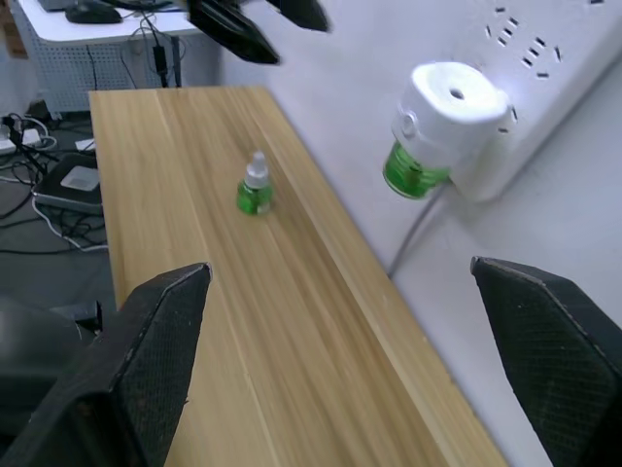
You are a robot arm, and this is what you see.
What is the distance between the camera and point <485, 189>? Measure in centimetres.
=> Around 28.4 cm.
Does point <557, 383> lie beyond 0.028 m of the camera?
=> Yes
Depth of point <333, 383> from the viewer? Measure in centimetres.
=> The camera is 34.9 cm from point <333, 383>.
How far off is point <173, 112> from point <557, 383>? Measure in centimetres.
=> Best guess: 61.1 cm.
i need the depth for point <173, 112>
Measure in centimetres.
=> Somewhere near 58.1 cm.
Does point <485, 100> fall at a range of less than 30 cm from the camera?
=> Yes
